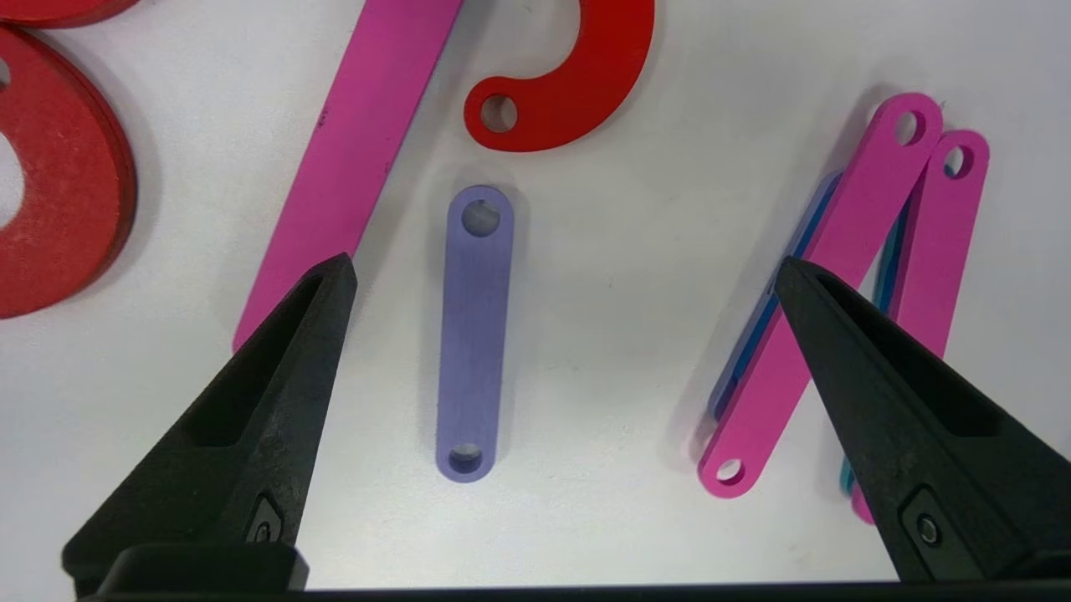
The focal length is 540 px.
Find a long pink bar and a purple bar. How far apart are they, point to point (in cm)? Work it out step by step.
Long pink bar: pixel (359, 150), depth ≈ 13.0 cm
Purple bar: pixel (473, 334), depth ≈ 15.1 cm
Difference across the image ≈ 5.3 cm
Depth difference = 15.1 − 13.0 = 2.1 cm
Total distance = √(difference across the image² + depth difference²) = √(5.3² + 2.1²) = 5.7 cm
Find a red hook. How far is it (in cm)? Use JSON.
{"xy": [577, 79], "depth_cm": 13.8}
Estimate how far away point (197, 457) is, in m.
0.071
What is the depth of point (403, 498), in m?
0.168
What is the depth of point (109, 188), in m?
0.129
